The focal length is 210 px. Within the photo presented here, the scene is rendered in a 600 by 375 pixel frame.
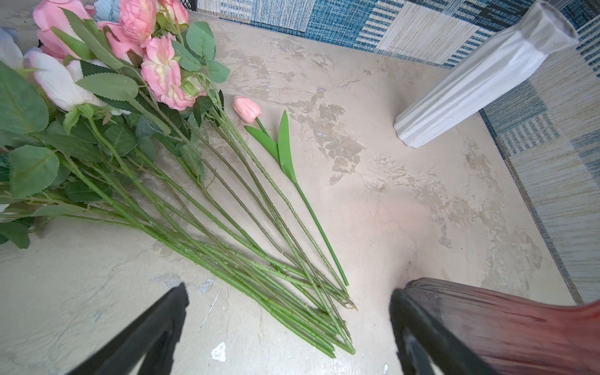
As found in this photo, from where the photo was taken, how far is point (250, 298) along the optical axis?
268mm

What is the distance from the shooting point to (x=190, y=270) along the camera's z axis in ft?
0.850

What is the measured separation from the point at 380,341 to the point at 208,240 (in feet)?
0.903

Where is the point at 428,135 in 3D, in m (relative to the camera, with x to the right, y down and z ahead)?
(0.280, -0.089, 0.423)

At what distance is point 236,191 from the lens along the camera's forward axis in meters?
0.311

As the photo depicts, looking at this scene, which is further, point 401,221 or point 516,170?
point 516,170

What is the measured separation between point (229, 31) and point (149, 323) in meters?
0.478

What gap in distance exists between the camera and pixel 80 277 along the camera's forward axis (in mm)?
226

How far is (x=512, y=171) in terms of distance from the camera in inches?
22.52

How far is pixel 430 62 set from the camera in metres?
0.625

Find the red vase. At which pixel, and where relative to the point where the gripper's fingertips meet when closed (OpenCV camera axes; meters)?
[519, 324], offset (0.252, 0.096, 0.136)

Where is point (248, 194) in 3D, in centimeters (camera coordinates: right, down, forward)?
(-6.3, 1.7, 31.5)

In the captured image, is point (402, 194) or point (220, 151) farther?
point (402, 194)

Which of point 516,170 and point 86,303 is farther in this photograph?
point 516,170

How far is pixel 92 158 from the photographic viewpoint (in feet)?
0.713

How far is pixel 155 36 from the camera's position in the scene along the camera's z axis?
25.2cm

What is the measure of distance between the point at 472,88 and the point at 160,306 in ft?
1.505

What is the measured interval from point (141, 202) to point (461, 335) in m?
0.426

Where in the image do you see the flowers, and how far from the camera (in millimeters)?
(162,75), 236 millimeters
